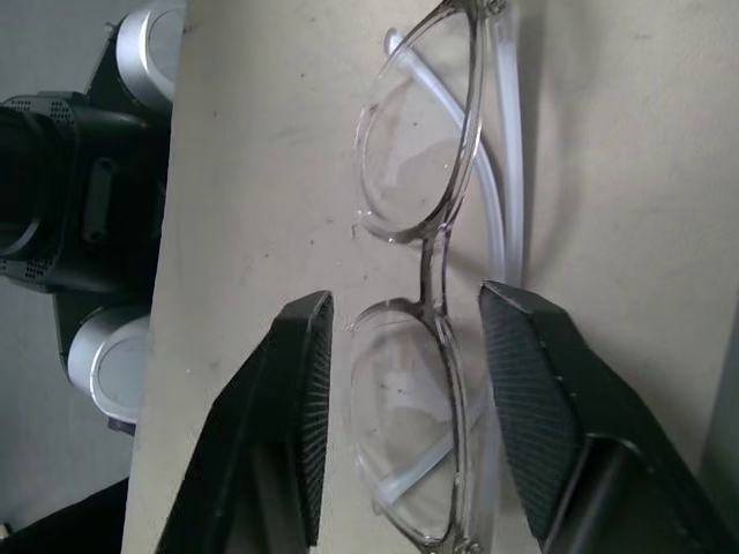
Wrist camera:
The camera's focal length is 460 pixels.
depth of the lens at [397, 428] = 125 mm
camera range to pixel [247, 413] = 65 mm
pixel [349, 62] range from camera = 137 mm
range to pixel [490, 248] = 103 mm
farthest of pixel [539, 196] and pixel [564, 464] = pixel [539, 196]
